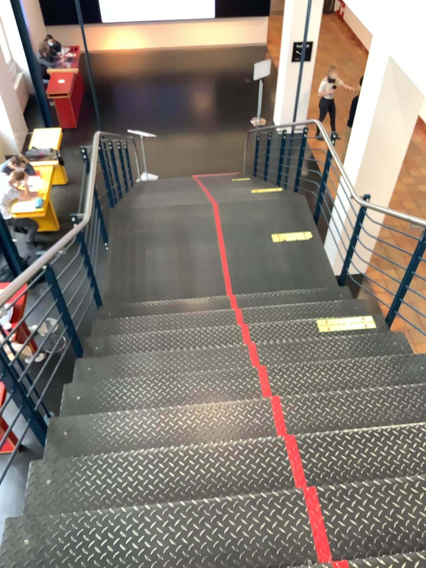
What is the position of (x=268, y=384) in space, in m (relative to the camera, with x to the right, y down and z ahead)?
(0.32, 0.60, 2.70)

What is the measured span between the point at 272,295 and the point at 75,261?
167cm

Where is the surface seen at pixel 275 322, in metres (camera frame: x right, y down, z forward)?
(0.48, 0.33, 3.60)

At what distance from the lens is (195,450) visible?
7.05ft

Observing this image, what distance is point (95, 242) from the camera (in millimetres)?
4285

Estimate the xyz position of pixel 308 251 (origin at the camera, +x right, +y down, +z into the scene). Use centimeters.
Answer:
(97, -27, 478)

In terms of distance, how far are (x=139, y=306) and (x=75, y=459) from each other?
1972mm

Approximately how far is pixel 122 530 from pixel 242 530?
43 centimetres

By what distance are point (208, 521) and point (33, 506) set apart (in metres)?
0.70

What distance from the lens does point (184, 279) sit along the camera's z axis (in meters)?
4.44

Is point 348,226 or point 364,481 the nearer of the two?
point 364,481

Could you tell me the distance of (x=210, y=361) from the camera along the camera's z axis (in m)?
2.95

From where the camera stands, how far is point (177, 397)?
2592 mm

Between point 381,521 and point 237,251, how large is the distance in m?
3.23

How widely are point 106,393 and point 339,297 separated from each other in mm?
2221

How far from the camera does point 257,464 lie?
203 centimetres

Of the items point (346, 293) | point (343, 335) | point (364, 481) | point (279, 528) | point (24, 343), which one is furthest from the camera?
point (346, 293)

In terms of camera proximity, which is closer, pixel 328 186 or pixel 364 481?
pixel 364 481

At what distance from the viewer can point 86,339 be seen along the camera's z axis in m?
3.38

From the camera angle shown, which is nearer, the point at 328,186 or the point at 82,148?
the point at 82,148

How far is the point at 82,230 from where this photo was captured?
380 centimetres

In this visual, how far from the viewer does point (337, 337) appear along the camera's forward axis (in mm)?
3270

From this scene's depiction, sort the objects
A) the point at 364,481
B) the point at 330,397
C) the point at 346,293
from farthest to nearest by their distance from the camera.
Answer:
the point at 346,293 → the point at 330,397 → the point at 364,481
